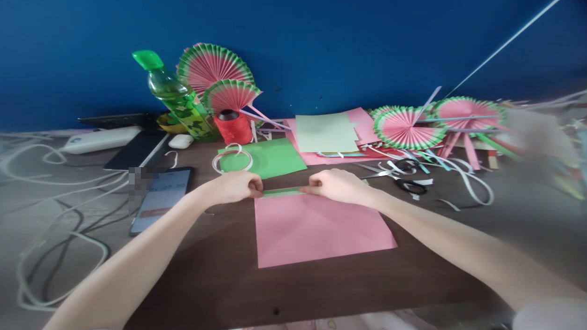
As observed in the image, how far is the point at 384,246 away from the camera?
0.759ft

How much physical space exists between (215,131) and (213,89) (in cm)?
11.5

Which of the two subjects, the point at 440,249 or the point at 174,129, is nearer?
the point at 440,249

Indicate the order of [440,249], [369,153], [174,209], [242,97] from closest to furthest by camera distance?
[174,209] → [440,249] → [242,97] → [369,153]

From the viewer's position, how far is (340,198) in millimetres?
228

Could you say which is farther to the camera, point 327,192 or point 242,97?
point 242,97

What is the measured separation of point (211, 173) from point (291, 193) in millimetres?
181

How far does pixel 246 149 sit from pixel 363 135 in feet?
0.936

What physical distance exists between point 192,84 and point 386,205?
450mm

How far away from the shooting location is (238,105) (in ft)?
1.082

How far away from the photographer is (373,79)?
41.4 cm

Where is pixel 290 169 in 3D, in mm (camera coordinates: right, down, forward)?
(-7, 12, 320)

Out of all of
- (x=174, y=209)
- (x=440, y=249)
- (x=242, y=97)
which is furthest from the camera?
(x=242, y=97)

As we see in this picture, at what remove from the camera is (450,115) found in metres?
0.369

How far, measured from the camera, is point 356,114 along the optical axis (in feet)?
1.352

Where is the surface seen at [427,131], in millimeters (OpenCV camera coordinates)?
(294, -97, 345)

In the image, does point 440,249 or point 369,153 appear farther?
point 369,153

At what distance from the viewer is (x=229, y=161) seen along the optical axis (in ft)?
1.078

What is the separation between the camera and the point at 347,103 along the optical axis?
1.380 feet

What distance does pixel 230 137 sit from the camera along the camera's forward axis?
12.82 inches

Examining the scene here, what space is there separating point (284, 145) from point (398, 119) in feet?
0.924

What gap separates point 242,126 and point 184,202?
0.734ft

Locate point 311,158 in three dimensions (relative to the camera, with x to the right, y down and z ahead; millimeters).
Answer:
(39, -20, 336)
